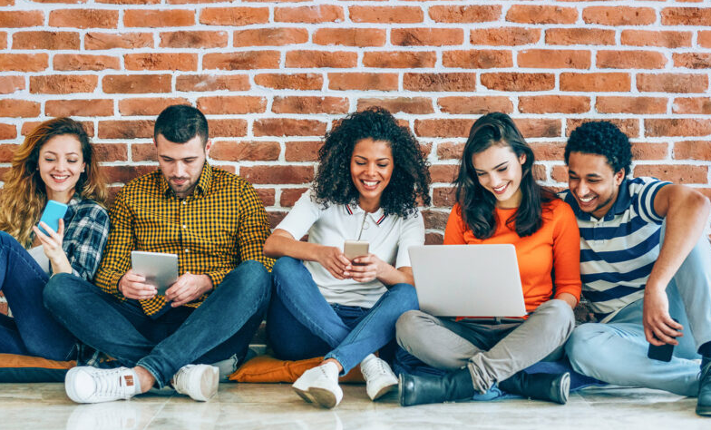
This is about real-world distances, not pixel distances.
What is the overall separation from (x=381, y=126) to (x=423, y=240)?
0.45 metres

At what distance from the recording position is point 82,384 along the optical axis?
1976 millimetres

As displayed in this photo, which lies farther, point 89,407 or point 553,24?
point 553,24

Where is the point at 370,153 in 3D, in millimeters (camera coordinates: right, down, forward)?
(51, -213, 2432)

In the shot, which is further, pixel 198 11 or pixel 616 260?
pixel 198 11

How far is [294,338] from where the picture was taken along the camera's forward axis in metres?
2.37

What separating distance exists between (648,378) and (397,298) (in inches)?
31.2

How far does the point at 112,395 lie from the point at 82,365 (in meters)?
0.39

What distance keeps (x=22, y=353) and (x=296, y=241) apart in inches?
40.6

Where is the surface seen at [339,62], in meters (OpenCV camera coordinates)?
(-0.06, -0.60, 2.75)

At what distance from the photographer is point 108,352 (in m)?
2.18

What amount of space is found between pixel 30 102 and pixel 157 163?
1.84 ft

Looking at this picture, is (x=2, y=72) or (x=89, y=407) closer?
(x=89, y=407)

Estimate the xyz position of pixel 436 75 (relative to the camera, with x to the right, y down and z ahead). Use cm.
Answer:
(32, -55, 276)

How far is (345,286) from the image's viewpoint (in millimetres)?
2493

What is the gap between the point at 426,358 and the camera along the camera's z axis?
2.14 meters

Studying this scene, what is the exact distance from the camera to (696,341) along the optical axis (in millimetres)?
2114

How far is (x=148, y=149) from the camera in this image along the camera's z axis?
2.76 m

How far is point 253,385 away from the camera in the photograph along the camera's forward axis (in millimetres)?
2343

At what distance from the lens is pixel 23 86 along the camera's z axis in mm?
2733

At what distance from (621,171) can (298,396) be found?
1.27 meters
